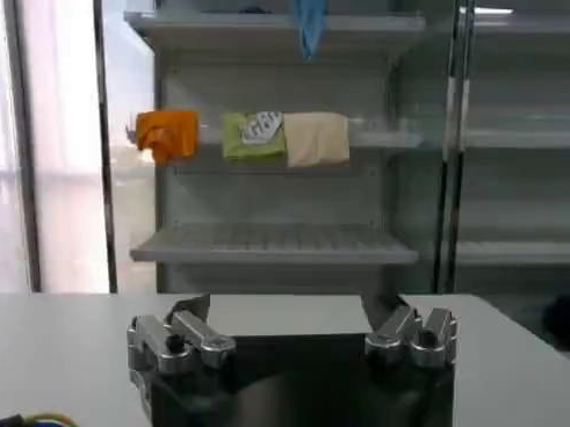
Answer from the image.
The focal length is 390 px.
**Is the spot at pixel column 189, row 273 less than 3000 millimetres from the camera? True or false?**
true

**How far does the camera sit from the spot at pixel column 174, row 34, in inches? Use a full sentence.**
The range from the camera to the spot at pixel column 174, row 34 is 48.3 inches.

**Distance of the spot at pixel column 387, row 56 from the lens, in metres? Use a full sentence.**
Looking through the camera, the spot at pixel column 387, row 56 is about 1.447 metres away.

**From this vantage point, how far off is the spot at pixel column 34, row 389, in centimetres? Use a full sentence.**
Looking through the camera, the spot at pixel column 34, row 389 is about 38.5 centimetres away.

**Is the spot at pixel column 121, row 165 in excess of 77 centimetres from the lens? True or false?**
true

